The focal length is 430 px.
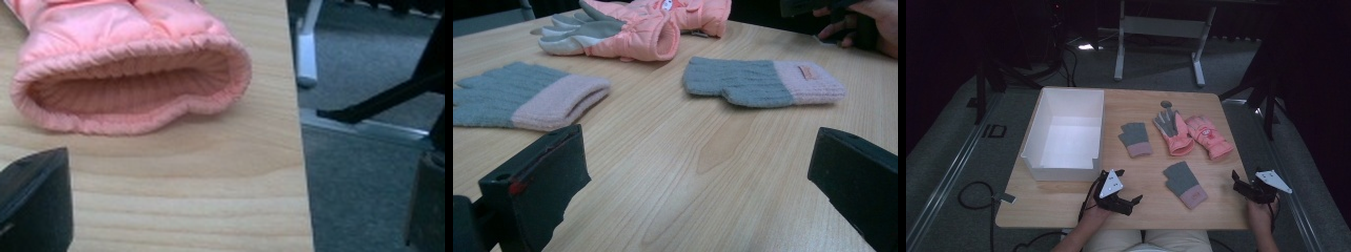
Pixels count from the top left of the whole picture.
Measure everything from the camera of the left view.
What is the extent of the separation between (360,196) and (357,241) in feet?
0.510

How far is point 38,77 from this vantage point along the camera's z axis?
157 millimetres

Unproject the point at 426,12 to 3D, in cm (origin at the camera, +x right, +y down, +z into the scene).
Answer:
(99.3, -55.0, 219.0)

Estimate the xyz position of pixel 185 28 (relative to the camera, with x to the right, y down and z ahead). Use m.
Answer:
(-0.015, -0.039, 0.175)

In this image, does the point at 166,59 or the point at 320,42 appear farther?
the point at 320,42

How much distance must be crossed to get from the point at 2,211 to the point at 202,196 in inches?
4.30

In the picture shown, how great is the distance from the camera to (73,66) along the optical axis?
0.516 ft

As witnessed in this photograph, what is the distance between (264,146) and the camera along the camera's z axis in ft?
0.662

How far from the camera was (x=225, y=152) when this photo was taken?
0.194 meters

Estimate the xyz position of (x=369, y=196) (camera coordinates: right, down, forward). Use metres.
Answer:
(0.371, 0.179, 1.102)

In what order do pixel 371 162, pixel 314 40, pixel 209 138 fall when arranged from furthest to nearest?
1. pixel 314 40
2. pixel 371 162
3. pixel 209 138

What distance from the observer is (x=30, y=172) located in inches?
3.16

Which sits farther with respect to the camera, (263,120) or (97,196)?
(263,120)

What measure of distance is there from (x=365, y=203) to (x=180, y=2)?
0.991m

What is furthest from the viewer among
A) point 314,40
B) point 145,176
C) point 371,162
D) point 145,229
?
point 314,40

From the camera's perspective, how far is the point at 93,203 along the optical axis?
15.7 centimetres

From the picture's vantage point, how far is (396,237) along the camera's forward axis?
3.293 feet

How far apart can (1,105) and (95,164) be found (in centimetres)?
6.0

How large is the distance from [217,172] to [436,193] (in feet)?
0.348

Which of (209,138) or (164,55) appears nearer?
(164,55)

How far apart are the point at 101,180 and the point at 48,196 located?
88 mm

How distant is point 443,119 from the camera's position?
4.198 ft

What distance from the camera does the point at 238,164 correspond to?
0.619ft
